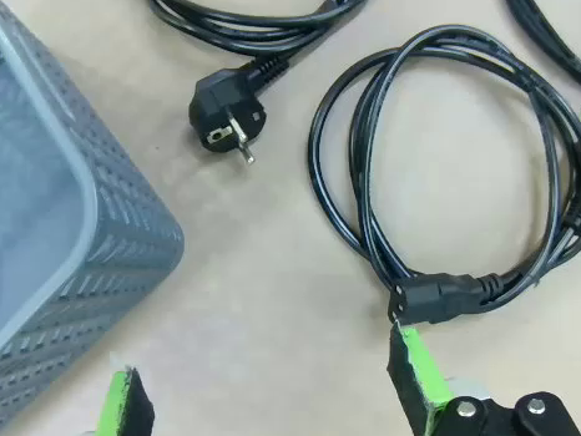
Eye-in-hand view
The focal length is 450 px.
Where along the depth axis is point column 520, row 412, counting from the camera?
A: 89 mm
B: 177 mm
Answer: A
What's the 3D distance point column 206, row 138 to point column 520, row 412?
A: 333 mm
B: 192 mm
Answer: B
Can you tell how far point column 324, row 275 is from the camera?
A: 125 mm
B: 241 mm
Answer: B
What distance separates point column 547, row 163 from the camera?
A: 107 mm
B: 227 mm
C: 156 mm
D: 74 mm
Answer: B
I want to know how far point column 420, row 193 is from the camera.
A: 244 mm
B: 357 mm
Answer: A
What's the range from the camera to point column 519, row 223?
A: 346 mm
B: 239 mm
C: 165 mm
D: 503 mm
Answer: B
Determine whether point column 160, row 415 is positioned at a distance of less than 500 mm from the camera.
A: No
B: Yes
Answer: B
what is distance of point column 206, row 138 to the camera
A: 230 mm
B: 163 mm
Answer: A
